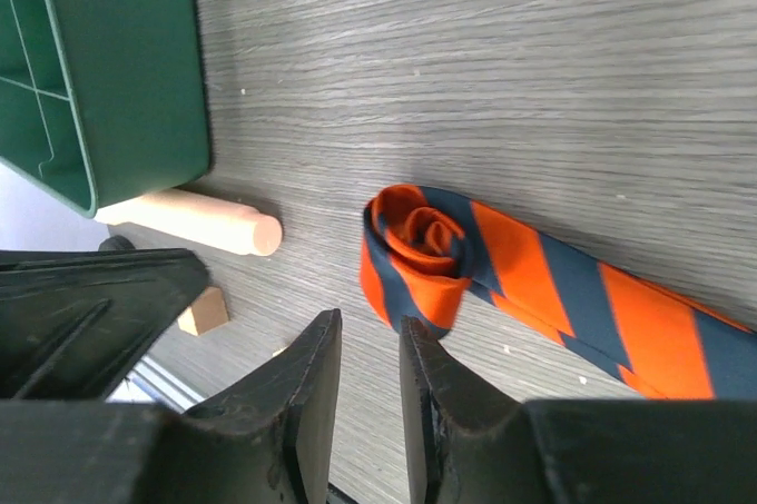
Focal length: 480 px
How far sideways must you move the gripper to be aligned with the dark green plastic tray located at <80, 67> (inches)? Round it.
left by 6
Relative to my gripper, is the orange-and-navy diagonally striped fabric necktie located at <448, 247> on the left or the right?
right
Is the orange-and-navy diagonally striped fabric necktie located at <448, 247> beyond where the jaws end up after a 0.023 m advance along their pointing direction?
Yes
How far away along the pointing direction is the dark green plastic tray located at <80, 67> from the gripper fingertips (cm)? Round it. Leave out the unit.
15
